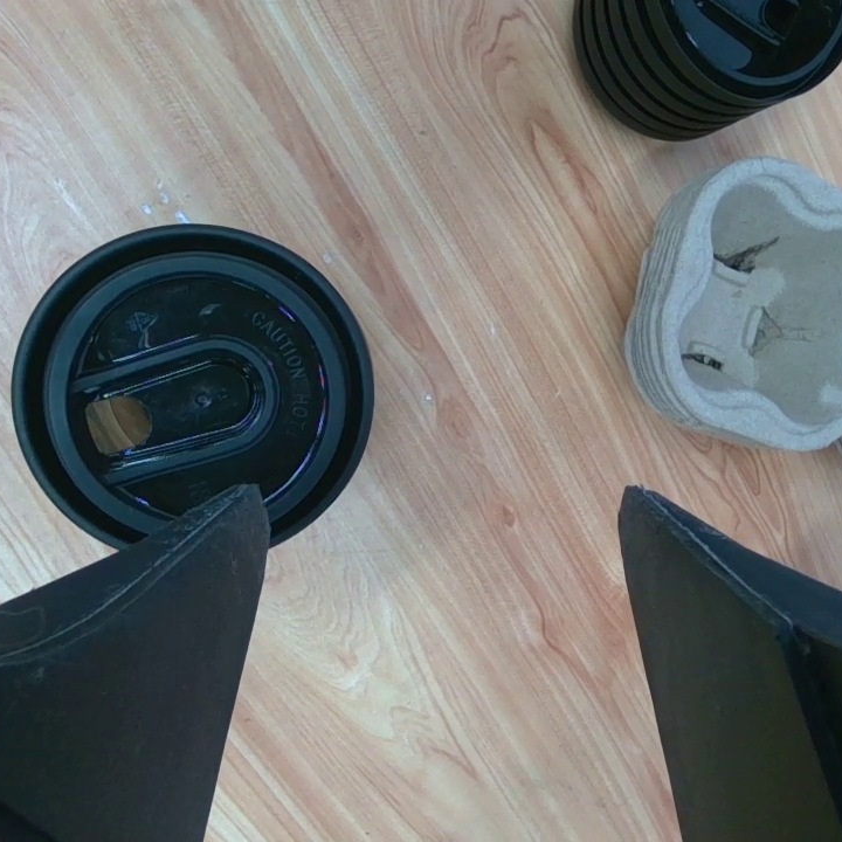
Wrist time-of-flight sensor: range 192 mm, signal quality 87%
1. From the tips of the fingers, how far forward along the approach axis is the point at (193, 404), in m? Digits only.
0.039
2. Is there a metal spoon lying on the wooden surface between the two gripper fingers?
No, there is not.
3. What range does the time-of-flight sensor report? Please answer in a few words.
192 mm
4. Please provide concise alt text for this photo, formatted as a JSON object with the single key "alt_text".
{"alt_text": "Overhead view of black plastic lids and grey molded carriers on a wood-grain surface, with two dark gripper fingers in the foreground."}
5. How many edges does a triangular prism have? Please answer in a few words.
Nine edges
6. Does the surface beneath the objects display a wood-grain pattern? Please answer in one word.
Yes
7. What lateral correction lines the TCP up with the point at (193, 404), in m?
0.062 left
